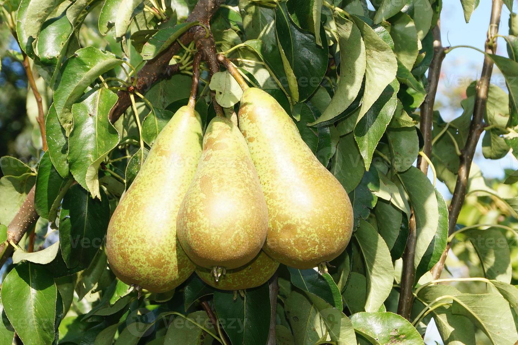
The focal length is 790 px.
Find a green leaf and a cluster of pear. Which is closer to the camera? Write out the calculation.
Green leaf: at (346, 71), depth ≈ 51.0 cm
Cluster of pear: at (228, 204), depth ≈ 43.4 cm
Comparison: 43.4 < 51.0
Closer to the camera: cluster of pear
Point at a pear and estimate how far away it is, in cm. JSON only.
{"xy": [157, 209], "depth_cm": 45.6}
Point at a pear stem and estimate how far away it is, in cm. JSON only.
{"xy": [195, 80], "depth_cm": 51.1}
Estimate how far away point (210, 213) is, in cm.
43.1
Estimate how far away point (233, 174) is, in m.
0.449
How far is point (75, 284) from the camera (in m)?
0.650
